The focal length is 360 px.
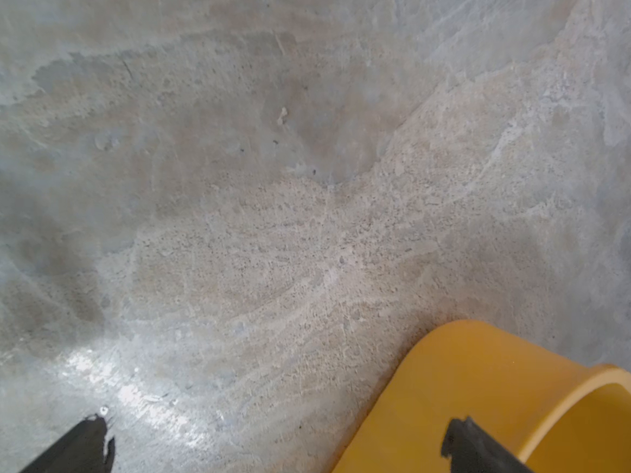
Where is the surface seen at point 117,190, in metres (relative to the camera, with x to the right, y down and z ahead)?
(-0.058, -0.013, 0.101)

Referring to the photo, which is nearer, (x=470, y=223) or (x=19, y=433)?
(x=19, y=433)

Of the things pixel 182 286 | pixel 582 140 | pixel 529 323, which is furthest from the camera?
pixel 529 323

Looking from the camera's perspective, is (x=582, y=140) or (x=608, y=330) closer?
(x=582, y=140)

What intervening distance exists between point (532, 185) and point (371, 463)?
0.494ft

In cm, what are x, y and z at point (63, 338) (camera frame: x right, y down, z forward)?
(-7.7, 2.9, 10.4)

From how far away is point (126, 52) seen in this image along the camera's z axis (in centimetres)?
9.3

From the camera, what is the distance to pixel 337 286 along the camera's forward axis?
0.153 m

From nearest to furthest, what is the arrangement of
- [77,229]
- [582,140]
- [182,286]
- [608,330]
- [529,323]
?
[77,229] < [182,286] < [582,140] < [529,323] < [608,330]

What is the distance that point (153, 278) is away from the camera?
11.3 centimetres

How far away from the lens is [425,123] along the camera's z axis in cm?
15.2

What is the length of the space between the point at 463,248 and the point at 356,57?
0.103m

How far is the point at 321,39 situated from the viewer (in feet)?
0.393

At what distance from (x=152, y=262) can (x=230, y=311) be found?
0.033 m

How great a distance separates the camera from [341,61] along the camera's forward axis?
0.126m

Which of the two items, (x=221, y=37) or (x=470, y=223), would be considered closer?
(x=221, y=37)

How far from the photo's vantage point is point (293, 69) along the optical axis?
11.8cm

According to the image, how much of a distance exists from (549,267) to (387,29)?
0.172 meters

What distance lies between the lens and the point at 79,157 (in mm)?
94

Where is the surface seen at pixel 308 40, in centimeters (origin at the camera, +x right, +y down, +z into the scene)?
(-0.3, -6.0, 11.8)

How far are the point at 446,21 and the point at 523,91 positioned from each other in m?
0.058

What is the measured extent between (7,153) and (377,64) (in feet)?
0.387

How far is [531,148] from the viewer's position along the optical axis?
19.1 centimetres
